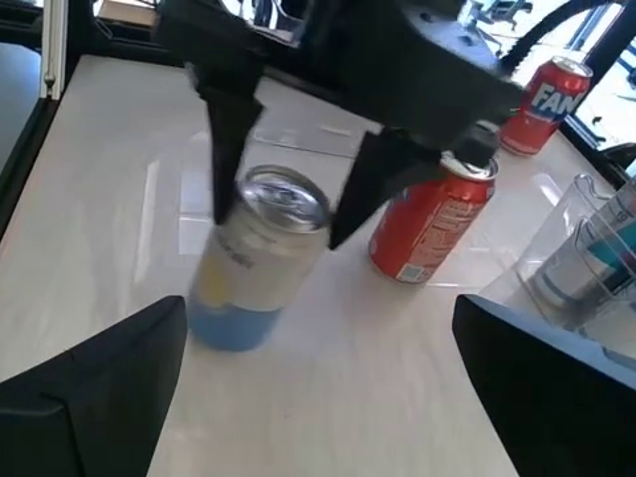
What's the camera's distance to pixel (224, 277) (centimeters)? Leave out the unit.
25
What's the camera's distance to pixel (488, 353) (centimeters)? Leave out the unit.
9
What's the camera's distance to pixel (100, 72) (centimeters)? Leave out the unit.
50
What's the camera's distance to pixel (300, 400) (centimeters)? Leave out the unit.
29
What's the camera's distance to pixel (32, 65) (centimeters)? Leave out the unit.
48
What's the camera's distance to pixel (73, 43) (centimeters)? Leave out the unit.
50
